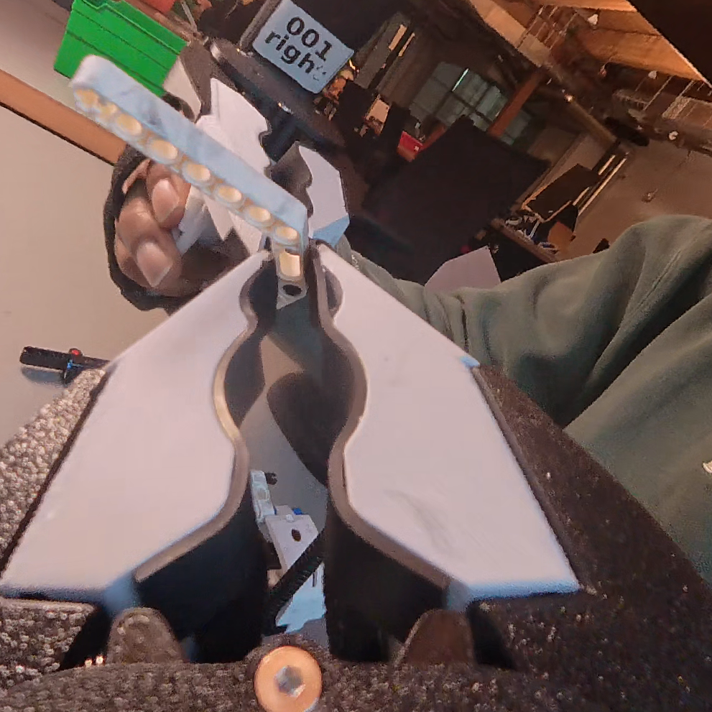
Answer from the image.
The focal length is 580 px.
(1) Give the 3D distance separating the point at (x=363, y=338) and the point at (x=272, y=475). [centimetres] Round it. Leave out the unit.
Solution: 29
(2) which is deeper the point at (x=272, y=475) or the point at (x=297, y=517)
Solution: point at (x=272, y=475)
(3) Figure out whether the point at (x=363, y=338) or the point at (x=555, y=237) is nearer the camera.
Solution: point at (x=363, y=338)
